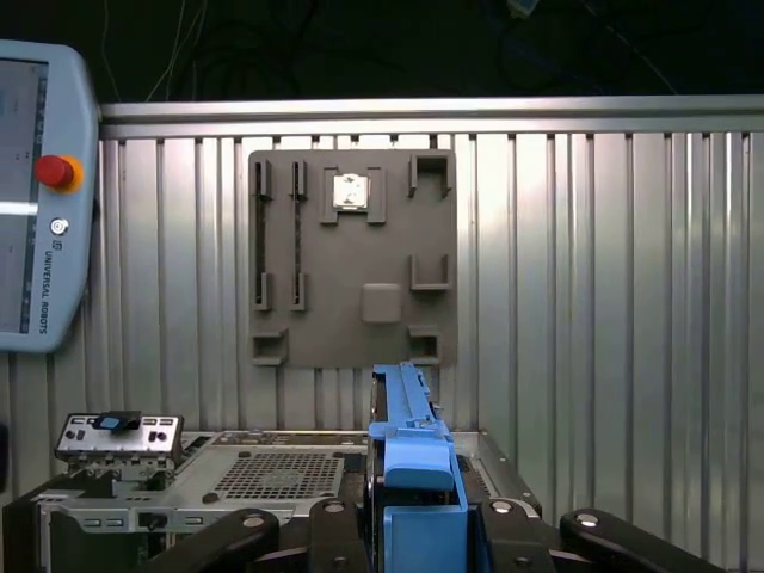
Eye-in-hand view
**Tell me how wide the fixture plate is. Answer in a sentence.**
The physical width of the fixture plate comes out to 19.6 centimetres.

**nearer the camera? the disk or the fixture plate
Answer in a sentence.**
Between the fixture plate and the disk, the nearer to the camera turns out to be the disk.

**What is the direct line distance between the fixture plate at (352, 256) and the disk at (412, 458)? Answer in a sentence.**
Between the fixture plate and the disk, the distance is 36.1 centimetres.

